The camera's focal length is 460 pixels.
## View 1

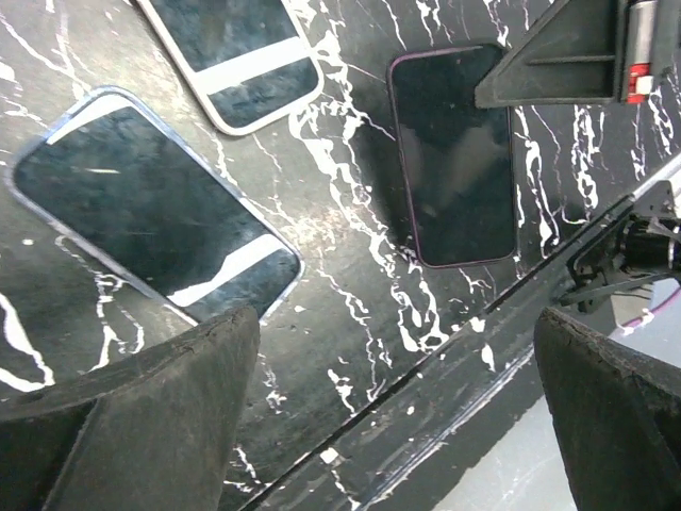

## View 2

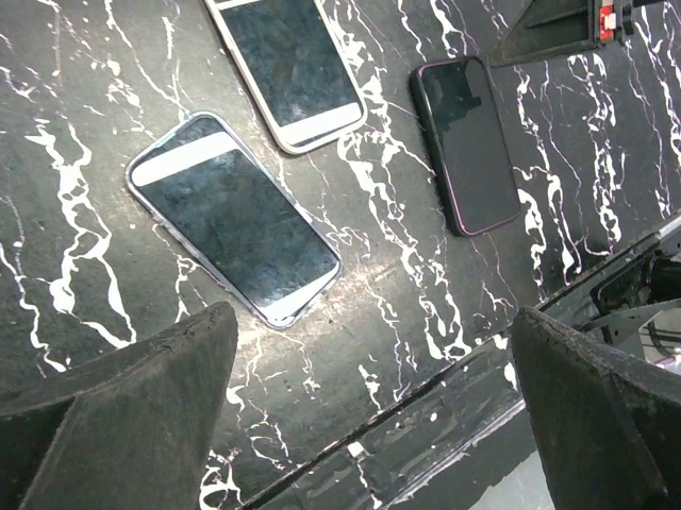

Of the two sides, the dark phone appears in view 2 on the right.
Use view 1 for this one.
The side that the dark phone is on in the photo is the right.
